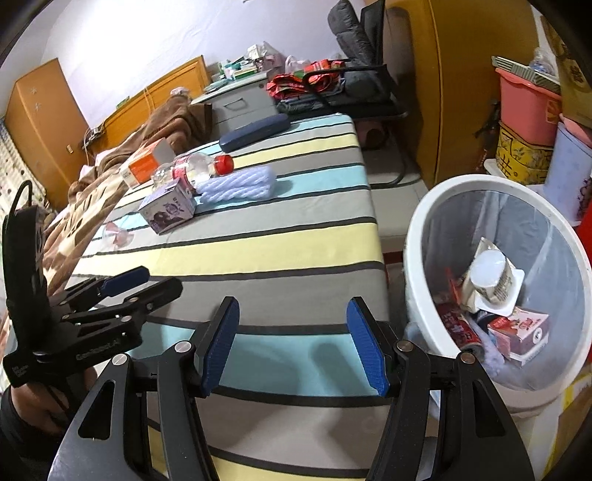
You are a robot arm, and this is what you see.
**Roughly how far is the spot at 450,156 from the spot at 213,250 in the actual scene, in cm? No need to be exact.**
87 cm.

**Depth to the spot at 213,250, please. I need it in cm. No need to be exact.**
24 cm.

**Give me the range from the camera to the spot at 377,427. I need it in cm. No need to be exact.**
10 cm.

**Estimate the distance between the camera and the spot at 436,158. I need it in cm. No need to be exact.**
69 cm.

